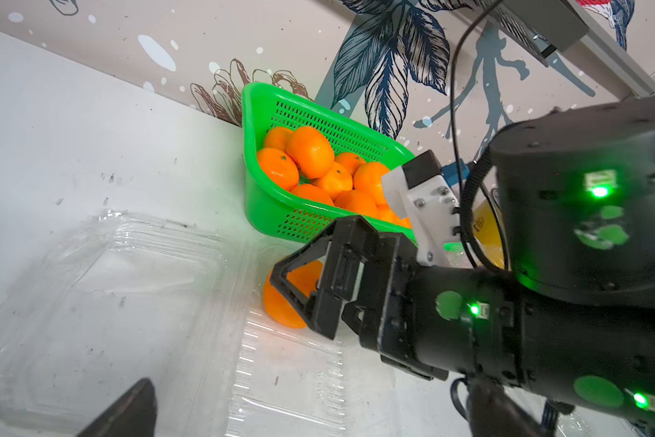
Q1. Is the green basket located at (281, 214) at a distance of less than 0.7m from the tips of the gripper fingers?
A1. Yes

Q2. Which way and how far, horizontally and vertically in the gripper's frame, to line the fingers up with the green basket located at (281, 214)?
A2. 0.034m to the left / 0.092m down

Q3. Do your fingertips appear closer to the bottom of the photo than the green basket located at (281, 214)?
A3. Yes

